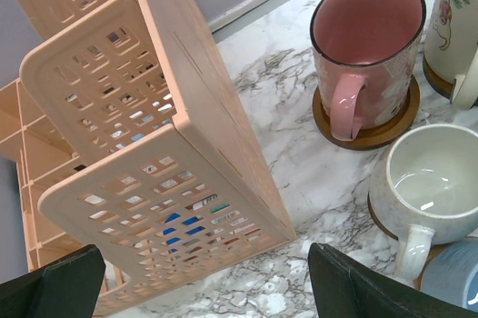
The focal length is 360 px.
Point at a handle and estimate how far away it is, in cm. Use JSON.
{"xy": [344, 125], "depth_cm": 28.6}
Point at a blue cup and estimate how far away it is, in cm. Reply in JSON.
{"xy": [468, 275], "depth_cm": 24.1}
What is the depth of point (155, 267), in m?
0.318
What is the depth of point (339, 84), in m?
0.284
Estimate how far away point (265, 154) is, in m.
0.421
